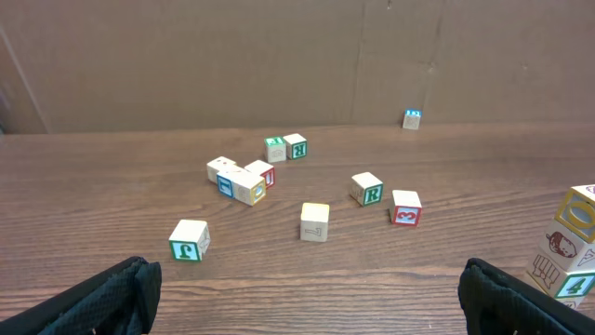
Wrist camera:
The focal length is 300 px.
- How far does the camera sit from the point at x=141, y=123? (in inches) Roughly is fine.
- 25 inches
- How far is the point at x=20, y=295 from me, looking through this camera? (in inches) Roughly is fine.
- 11 inches
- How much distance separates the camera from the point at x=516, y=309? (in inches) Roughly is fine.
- 3 inches
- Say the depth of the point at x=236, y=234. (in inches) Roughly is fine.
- 14 inches
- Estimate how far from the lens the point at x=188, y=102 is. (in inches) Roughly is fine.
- 24 inches
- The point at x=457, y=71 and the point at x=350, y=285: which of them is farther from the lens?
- The point at x=457, y=71
